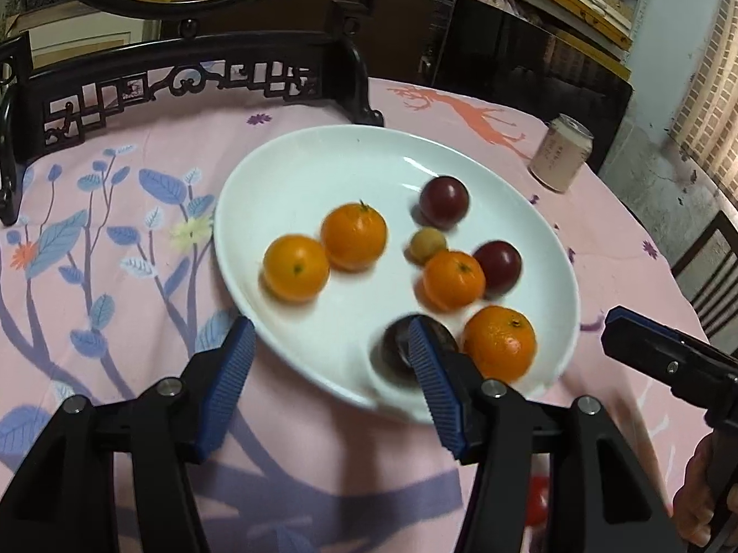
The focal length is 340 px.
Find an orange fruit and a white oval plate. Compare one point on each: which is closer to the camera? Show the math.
Orange fruit: at (295, 261), depth ≈ 16.4 cm
White oval plate: at (298, 177), depth ≈ 25.6 cm
Comparison: 16.4 < 25.6
Closer to the camera: orange fruit
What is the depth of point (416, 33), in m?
0.92
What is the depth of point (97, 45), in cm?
73.6
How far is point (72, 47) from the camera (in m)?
0.71
